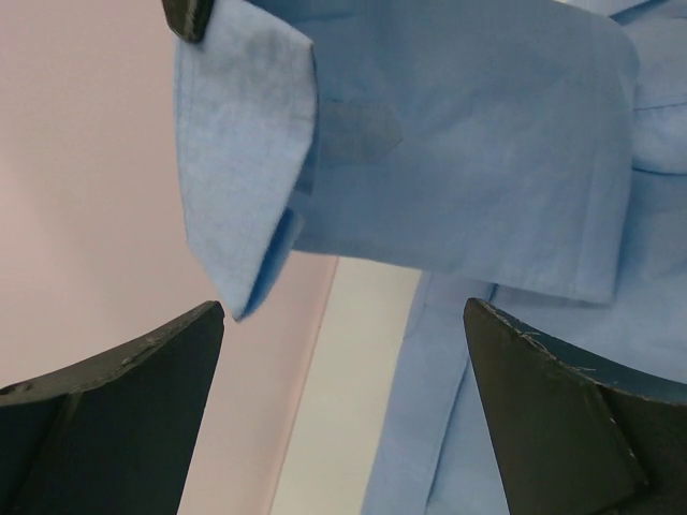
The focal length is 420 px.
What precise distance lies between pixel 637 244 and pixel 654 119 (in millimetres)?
95

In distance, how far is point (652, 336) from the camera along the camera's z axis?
0.833ft

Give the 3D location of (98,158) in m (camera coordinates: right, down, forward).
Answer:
(-0.281, -0.113, 0.471)

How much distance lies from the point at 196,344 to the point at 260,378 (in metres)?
0.478

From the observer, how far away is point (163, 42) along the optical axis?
0.518 metres

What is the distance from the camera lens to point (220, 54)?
12.5cm

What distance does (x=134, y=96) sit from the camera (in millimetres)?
496

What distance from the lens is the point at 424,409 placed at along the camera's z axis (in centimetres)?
37.9

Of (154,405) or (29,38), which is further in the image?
(29,38)

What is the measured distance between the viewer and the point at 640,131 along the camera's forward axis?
29.9 cm

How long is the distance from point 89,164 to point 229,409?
0.347m

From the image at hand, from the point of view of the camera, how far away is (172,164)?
0.519 meters

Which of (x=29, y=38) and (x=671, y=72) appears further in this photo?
(x=29, y=38)

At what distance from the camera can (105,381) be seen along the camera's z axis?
0.077 metres

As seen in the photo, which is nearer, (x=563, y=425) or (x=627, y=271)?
(x=563, y=425)

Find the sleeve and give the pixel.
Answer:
(462, 129)

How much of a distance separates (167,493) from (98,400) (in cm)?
4.3

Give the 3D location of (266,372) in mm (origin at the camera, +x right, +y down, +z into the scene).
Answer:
(-107, 164, 578)
